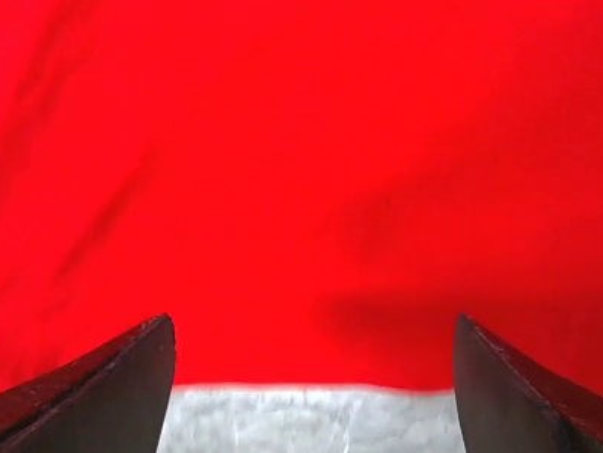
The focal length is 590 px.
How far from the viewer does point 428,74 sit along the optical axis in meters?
0.181

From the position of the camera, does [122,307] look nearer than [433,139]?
No

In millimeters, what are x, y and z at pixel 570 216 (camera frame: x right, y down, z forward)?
(80, -3, 172)

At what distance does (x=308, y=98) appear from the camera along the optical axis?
193mm

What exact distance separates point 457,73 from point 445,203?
0.039 meters

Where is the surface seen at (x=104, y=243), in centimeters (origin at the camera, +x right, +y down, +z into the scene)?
(-7.3, 0.7, 22.3)

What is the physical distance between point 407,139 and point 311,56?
0.041 m

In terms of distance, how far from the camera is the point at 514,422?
3.72 inches

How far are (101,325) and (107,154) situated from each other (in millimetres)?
65

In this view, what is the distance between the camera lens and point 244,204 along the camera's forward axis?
204mm

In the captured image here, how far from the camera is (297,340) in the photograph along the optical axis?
204 millimetres

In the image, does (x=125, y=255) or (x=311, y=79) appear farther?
(x=125, y=255)

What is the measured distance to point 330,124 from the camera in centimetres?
19.2

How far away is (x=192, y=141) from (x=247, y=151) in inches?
0.82

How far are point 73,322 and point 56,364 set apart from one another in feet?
0.067

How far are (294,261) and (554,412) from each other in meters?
0.126

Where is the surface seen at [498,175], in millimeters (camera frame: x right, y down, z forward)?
(60, -15, 178)

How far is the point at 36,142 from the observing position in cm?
22.7

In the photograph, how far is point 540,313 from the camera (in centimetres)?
17.8

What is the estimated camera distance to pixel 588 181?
0.557 feet
